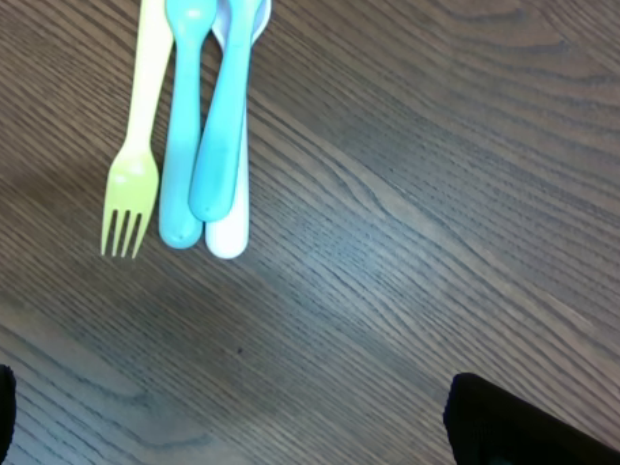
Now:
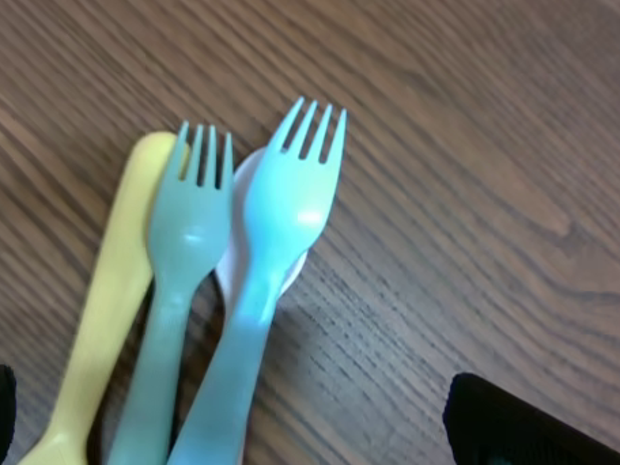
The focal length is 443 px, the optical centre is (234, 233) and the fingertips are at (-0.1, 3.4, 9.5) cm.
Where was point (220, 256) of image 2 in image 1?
[214, 18]
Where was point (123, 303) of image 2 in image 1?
[157, 63]
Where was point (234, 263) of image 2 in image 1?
[224, 23]
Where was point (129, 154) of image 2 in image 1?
out of view
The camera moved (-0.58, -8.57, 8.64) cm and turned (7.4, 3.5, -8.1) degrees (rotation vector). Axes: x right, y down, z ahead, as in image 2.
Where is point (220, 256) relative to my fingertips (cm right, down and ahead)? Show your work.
Same point in image 1: (214, 18)
Lens distortion: small
Without the rotation = (214, 18) rotated by (-7.4, -3.5, 8.1) degrees = (214, 82)
Shift in y = 82 − 256 = -174 px
Pixels from centre = 82 − 233 = -151 px
Depth = (focal length × move down − pixels from centre × move ahead) ÷ shift = (443 × (-8.57) − (-151) × 8.64) ÷ (-174) = (-3796.51 − (-1304.64)) ÷ (-174) = -2491.87 ÷ (-174) = 14.3 cm
Right of the camera = (x − centre x) × depth ÷ focal length = (220 − 234) × 14.3 ÷ 443 = -0.5 cm
Down from the camera = (y − centre y) × depth ÷ focal length = (256 − 233) × 14.3 ÷ 443 = 0.7 cm
Offset = (right, down, depth) − fingertips = (-0.5, 0.7, 14.3) − (-0.1, 3.4, 9.5) = (-0.4, -2.7, 4.8) cm
Would closing now pinch that exact spot? no
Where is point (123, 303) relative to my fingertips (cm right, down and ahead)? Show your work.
Same point in image 1: (157, 63)
Lens distortion: small
Without the rotation = (157, 63) rotated by (-7.4, -3.5, 8.1) degrees = (153, 114)
Shift in y = 114 − 303 = -189 px
Pixels from centre = 114 − 233 = -119 px
Depth = (focal length × move down − pixels from centre × move ahead) ÷ shift = (443 × (-8.57) − (-119) × 8.64) ÷ (-189) = (-3796.51 − (-1028.16)) ÷ (-189) = -2768.35 ÷ (-189) = 14.6 cm
Right of the camera = (x − centre x) × depth ÷ focal length = (123 − 234) × 14.6 ÷ 443 = -3.7 cm
Down from the camera = (y − centre y) × depth ÷ focal length = (303 − 233) × 14.6 ÷ 443 = 2.3 cm
Offset = (right, down, depth) − fingertips = (-3.7, 2.3, 14.6) − (-0.1, 3.4, 9.5) = (-3.6, -1.1, 5.1) cm
Would closing now pinch that exact spot? no
